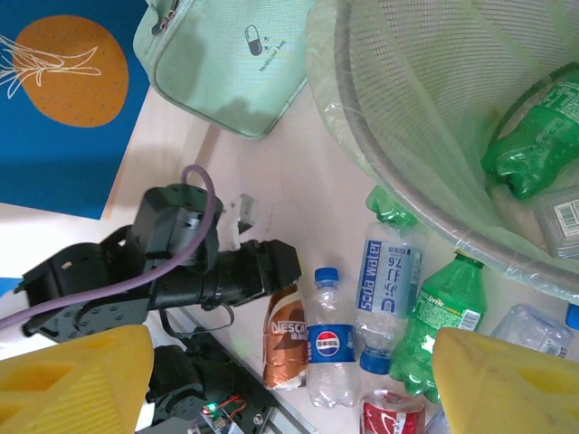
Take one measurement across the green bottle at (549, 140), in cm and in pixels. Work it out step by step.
True size ≈ 5.8 cm
Opposite edges: (524, 114), (570, 162)
Size in pixels = √((570 - 524)² + (162 - 114)²) = 66 px
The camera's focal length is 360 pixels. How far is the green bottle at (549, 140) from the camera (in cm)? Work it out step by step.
Depth = focal length × true size / size in pixels = 360 × 5.8 / 66 = 31.6 cm
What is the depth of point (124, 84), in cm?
59.5
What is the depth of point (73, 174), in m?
0.588
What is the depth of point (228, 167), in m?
0.649
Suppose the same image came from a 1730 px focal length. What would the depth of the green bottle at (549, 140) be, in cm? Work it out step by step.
Depth = focal length × true size / size in pixels = 1730 × 5.8 / 66 = 152.0 cm
